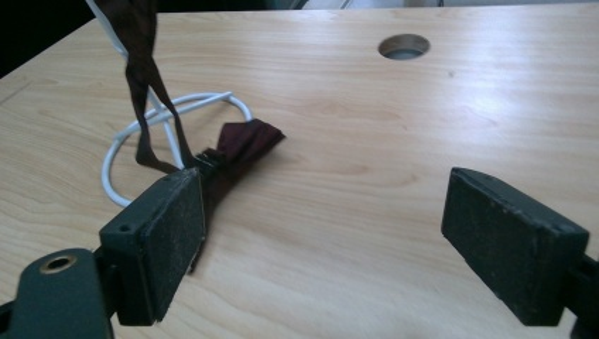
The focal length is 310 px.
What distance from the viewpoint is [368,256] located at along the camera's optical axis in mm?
176

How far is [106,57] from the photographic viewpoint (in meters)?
0.429

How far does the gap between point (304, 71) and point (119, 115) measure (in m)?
0.200

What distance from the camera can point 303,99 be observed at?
0.282m

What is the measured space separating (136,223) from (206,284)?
0.134 m

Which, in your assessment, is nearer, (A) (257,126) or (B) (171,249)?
(B) (171,249)

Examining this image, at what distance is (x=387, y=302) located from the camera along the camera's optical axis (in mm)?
158

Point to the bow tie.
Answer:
(240, 144)

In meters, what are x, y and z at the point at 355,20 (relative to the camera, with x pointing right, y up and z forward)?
(0.067, 0.176, 0.361)

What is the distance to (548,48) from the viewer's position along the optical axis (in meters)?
0.262

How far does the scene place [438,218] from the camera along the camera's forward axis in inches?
7.19

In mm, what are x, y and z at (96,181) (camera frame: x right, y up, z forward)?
(-174, -11, 262)

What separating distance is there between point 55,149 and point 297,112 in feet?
0.806

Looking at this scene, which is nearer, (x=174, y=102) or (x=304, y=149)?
(x=304, y=149)

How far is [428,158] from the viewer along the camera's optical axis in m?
0.212

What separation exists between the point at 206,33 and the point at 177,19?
0.093 m

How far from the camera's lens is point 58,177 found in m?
0.276

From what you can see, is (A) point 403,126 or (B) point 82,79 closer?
(A) point 403,126
